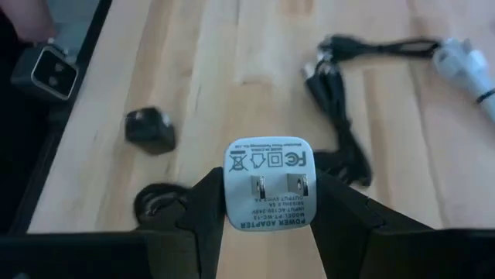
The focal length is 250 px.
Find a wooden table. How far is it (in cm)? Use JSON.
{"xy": [197, 70], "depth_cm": 27.9}
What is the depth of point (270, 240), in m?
0.20
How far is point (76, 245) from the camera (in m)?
0.03
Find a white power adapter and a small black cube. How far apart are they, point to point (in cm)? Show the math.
White power adapter: at (267, 184), depth ≈ 8.6 cm
Small black cube: at (151, 129), depth ≈ 21.5 cm
Offset across the image ≈ 9.1 cm
Depth offset = 21.5 - 8.6 = 12.9 cm
Total distance = √(offset across the image² + depth offset²) = √(9.1² + 12.9²) = 15.8 cm
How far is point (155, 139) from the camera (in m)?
0.22
